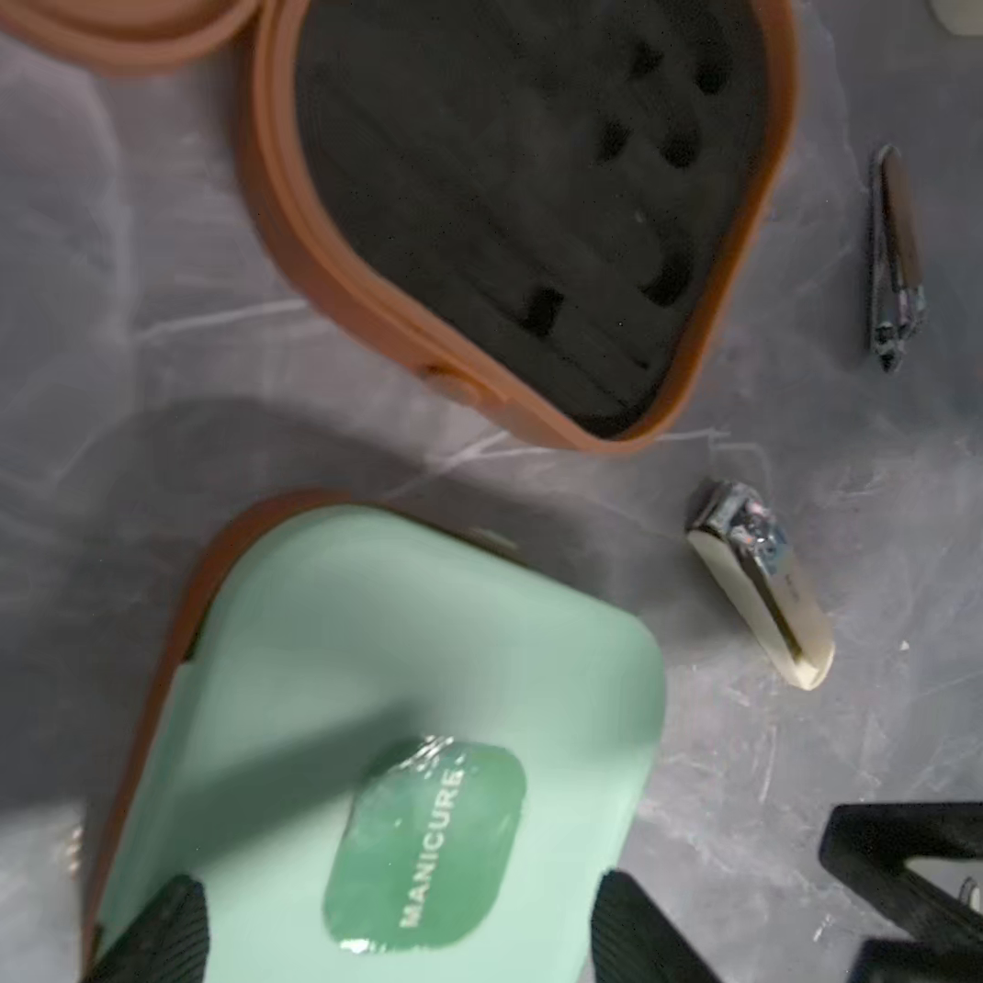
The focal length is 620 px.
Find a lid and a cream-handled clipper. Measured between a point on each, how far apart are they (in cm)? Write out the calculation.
Lid: pixel (118, 36), depth ≈ 8.7 cm
Cream-handled clipper: pixel (736, 537), depth ≈ 16.7 cm
Gap across the image ≈ 14.5 cm
Depth gap = 16.7 - 8.7 = 8.0 cm
Distance = √(gap across the image² + depth gap²) = √(14.5² + 8.0²) = 16.6 cm
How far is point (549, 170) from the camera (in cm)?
11.4
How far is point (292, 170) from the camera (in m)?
0.089
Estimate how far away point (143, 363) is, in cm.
10.2
